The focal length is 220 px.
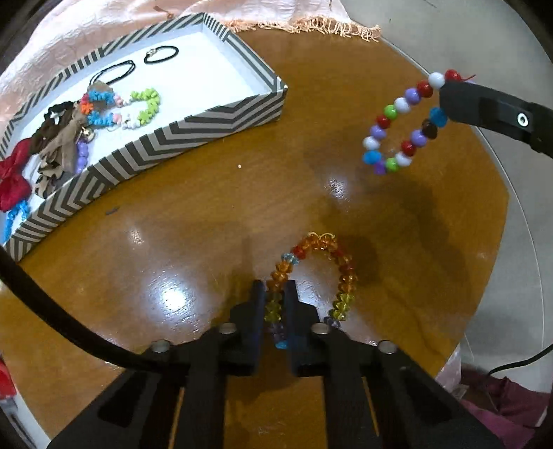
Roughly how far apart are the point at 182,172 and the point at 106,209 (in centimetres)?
6.7

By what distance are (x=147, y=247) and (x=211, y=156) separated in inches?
3.15

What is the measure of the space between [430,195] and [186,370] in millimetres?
241

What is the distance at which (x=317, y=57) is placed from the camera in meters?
0.22

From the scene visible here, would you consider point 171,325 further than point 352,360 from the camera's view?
Yes

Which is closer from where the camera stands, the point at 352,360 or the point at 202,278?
the point at 352,360

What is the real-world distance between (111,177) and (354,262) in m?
0.18

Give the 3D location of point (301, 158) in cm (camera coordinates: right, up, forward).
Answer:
(2.0, 5.2, 16.2)

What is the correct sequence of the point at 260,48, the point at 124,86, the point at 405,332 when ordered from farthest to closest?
the point at 260,48 → the point at 124,86 → the point at 405,332

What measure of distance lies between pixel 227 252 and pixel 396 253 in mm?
129

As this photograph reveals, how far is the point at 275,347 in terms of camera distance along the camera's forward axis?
4.69 inches

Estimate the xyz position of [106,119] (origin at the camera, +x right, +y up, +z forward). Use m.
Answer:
(-0.156, 0.098, 0.135)

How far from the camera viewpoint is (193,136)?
0.437 feet

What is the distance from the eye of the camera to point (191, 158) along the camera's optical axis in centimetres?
14.7

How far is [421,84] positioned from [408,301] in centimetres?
15.3

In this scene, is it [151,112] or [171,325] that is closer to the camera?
[171,325]

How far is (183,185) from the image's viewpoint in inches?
5.53

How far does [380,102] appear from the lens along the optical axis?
0.21 m

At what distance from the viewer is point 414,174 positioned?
0.600 feet

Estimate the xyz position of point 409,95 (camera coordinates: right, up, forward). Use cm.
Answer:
(6.4, 6.3, 7.6)

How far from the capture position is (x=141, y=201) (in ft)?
0.43

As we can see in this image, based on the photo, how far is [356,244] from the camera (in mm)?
149

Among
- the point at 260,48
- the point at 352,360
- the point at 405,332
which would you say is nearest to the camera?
the point at 352,360
